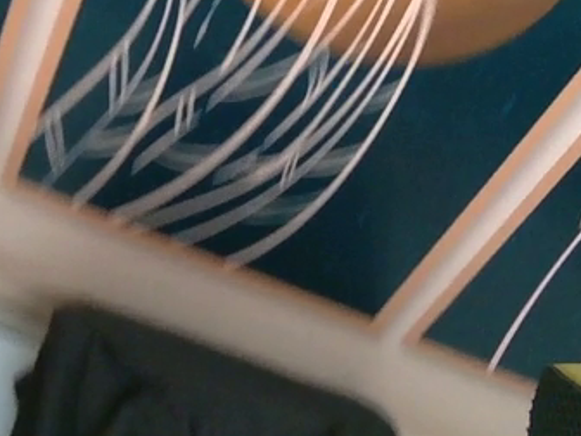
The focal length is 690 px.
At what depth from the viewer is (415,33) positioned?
1.444ft

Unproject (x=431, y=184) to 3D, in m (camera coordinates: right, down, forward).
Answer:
(0.099, -0.025, 0.509)

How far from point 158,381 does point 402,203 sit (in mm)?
217

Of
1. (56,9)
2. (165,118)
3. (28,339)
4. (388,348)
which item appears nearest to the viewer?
(56,9)

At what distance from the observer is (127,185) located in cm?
49.9

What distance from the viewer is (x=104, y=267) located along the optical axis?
1.776 ft

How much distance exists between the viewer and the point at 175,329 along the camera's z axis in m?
0.581

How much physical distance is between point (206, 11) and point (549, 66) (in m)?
0.223

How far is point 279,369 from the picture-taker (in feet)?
2.010

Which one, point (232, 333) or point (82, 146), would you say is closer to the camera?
point (82, 146)

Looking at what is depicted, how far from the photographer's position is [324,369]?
0.615 meters

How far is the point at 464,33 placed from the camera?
0.442 metres

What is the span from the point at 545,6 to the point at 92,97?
297 mm

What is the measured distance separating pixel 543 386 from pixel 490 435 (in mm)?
609

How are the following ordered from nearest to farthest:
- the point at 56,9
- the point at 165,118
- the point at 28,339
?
the point at 56,9 < the point at 165,118 < the point at 28,339

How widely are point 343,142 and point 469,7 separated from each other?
0.120 meters

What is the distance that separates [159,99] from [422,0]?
0.596 feet

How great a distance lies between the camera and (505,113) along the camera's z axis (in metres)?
0.477

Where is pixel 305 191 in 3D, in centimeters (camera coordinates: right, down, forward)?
(1.0, -2.0, 50.8)

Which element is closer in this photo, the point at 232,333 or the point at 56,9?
the point at 56,9

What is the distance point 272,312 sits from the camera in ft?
1.889

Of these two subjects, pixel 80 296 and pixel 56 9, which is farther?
pixel 80 296

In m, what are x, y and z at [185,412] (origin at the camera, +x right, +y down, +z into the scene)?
(-0.072, 0.132, 0.475)
